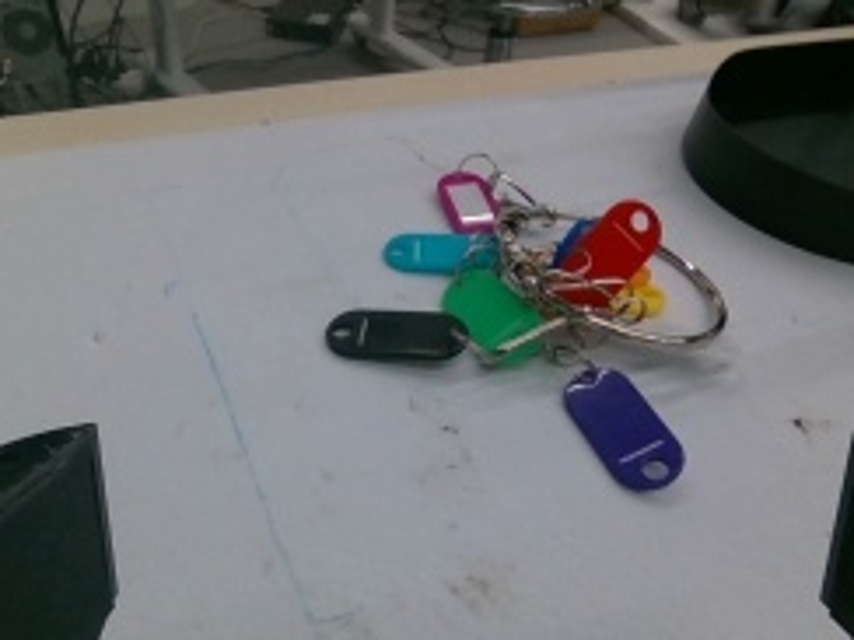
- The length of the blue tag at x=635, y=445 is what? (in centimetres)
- Around 4.5 centimetres.
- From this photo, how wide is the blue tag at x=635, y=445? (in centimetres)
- Around 2.1 centimetres.
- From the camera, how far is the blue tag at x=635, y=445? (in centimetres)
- Around 22.7 centimetres.
